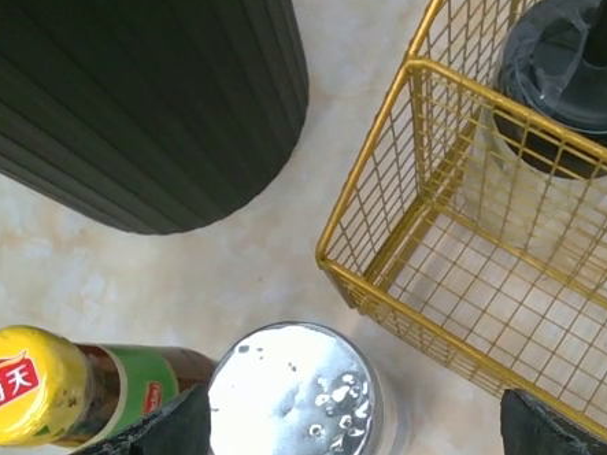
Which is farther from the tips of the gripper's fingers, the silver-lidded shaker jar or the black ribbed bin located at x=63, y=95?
the black ribbed bin
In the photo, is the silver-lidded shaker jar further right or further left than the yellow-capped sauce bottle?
right
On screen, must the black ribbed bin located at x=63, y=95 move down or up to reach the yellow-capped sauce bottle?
down
